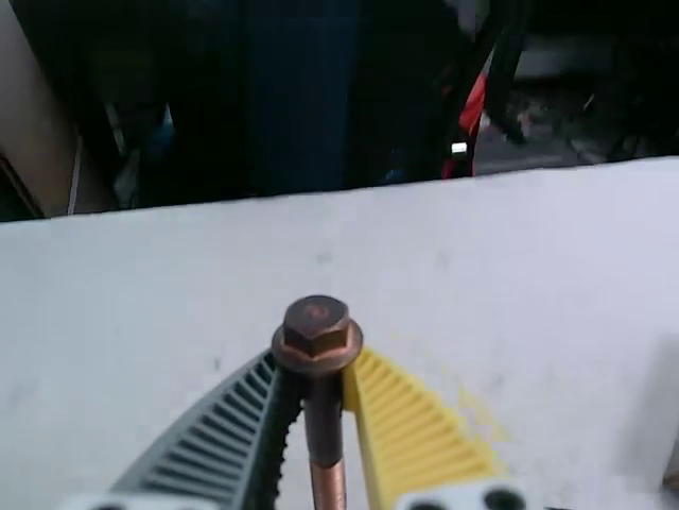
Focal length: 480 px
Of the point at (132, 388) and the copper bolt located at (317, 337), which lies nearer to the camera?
The copper bolt located at (317, 337)
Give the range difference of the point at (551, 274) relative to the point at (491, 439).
0.099 metres
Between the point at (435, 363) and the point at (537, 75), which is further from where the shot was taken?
The point at (537, 75)
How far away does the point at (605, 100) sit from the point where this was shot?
2.068 metres
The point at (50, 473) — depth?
0.299 metres
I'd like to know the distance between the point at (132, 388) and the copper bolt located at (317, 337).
0.278 metres
